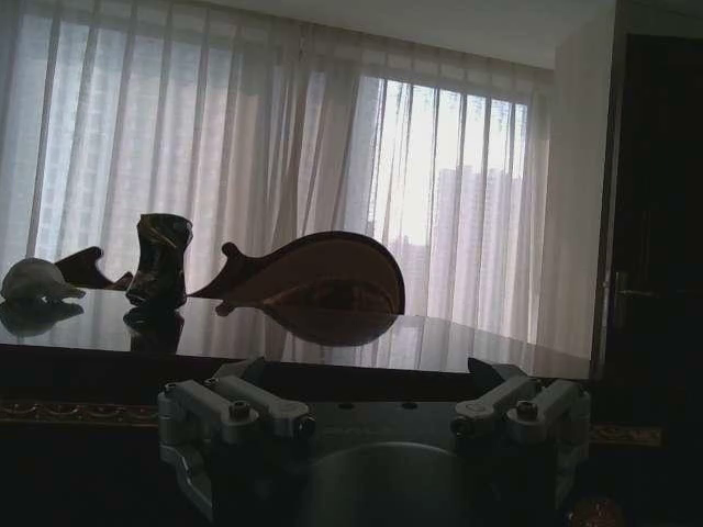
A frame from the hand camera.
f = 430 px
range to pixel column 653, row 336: 1.76 m
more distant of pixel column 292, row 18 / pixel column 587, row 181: pixel column 292, row 18
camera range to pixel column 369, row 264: 1.97 m
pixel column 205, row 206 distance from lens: 2.49 m
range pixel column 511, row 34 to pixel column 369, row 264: 1.54 m
